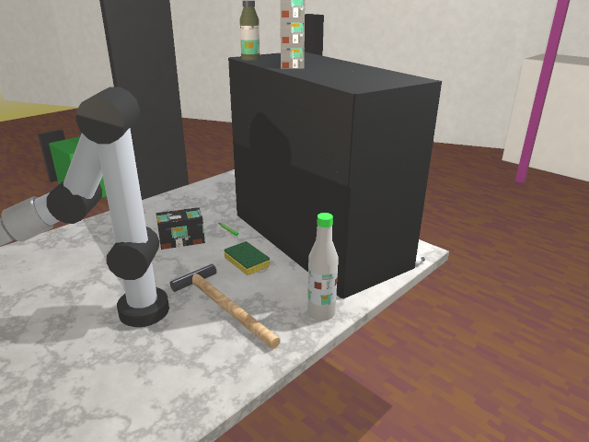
Of the hammer seen at (225,303) and the sponge seen at (247,258), the one sitting further away is the sponge.
Comparing point (479,366) and the bottle seen at (249,32), the more distant object is point (479,366).
Relative to the camera, point (176,238) is deeper than point (255,338) by 30.2 centimeters.
The range from the camera to the box seen at (180,227) is 123.7 centimeters.
In camera coordinates, point (356,286) has a depth of 107.3 centimeters.
